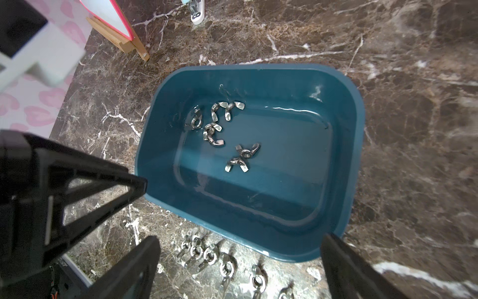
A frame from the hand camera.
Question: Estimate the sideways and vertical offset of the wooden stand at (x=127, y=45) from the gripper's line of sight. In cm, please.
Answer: Just 21.3 cm left and 11.2 cm up.

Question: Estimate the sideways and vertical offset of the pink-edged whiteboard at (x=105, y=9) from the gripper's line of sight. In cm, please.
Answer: Just 24.4 cm left and 16.5 cm up.

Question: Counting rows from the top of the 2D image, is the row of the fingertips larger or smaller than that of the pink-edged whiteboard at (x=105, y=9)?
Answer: The row number is larger for the fingertips.

